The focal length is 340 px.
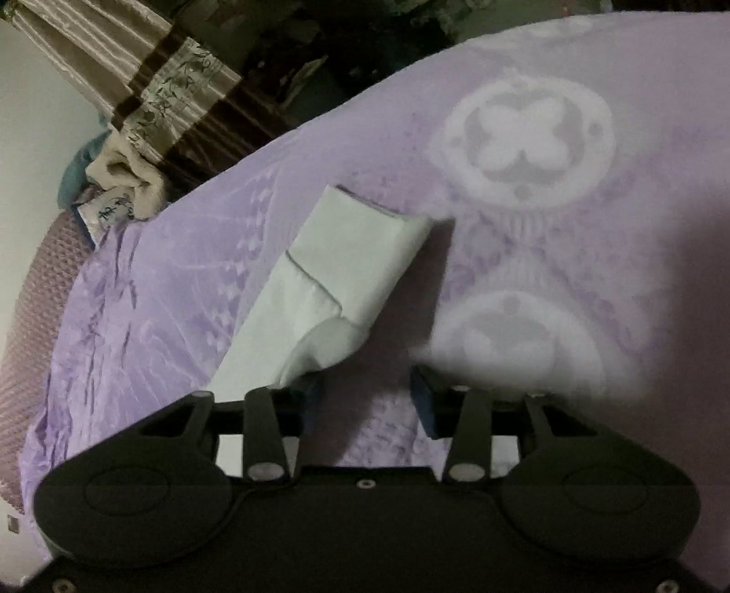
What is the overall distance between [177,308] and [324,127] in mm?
257

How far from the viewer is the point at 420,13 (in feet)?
5.062

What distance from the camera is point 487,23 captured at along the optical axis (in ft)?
4.518

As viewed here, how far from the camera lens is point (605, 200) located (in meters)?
0.093

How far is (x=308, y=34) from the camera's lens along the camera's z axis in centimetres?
121.3

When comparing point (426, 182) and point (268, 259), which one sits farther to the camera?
point (268, 259)

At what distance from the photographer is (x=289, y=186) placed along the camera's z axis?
0.259m

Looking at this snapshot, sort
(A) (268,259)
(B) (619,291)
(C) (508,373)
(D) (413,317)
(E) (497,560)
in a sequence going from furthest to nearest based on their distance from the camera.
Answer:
(A) (268,259) → (D) (413,317) → (C) (508,373) → (B) (619,291) → (E) (497,560)

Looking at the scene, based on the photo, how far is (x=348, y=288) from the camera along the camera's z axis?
0.468 ft

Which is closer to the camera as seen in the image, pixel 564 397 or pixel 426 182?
pixel 564 397

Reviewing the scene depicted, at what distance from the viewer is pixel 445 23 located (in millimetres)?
1524

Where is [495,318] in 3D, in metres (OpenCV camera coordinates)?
(0.043, 0.008, 0.113)

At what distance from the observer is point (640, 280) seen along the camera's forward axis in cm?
7.9

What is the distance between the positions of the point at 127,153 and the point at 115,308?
843 mm

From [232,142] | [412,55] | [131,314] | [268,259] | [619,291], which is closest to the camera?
[619,291]

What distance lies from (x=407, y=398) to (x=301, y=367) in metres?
0.043

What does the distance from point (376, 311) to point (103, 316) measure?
1199mm

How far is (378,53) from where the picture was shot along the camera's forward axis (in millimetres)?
1279

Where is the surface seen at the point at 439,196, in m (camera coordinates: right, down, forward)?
(0.031, -0.045, 0.147)

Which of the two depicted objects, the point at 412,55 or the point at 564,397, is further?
the point at 412,55

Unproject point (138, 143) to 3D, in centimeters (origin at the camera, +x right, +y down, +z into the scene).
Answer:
(-98.5, -65.1, 108.7)

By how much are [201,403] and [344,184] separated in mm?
159
